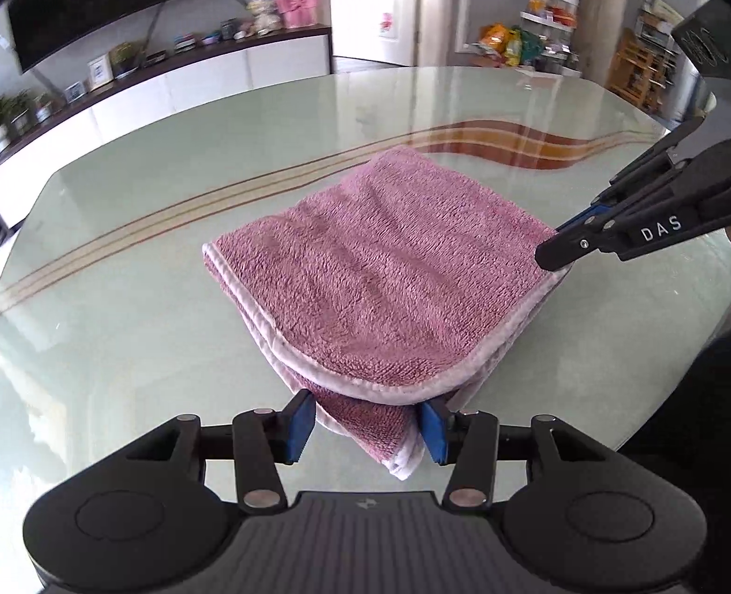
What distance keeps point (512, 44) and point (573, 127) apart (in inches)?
77.47

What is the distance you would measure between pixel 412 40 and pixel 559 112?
6.641ft

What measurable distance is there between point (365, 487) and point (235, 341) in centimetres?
10.6

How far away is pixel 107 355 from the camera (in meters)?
0.18

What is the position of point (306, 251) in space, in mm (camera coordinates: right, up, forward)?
(-30, 24, 179)

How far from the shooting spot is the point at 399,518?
0.06m

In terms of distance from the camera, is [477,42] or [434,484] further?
[477,42]

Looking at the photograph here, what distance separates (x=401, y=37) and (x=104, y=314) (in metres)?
2.55

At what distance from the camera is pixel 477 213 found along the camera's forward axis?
197 mm

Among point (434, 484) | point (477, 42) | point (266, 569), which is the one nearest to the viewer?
point (266, 569)

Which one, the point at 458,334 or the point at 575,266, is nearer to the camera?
the point at 458,334

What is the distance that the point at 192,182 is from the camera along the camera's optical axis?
0.31 meters

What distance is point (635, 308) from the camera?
20.5 centimetres

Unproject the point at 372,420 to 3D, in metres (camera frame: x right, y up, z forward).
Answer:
(0.003, -0.048, 0.132)

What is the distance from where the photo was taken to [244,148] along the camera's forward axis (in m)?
0.35

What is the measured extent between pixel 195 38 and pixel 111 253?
1.65 meters

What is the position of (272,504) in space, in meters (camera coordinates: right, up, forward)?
(-0.018, -0.040, 0.058)

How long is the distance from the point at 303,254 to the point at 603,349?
189 mm

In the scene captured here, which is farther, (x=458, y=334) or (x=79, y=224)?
(x=79, y=224)

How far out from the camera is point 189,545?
0.04m

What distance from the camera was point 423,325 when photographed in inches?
6.09

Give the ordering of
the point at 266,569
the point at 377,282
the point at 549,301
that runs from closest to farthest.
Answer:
the point at 266,569, the point at 377,282, the point at 549,301

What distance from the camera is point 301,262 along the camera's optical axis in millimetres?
174
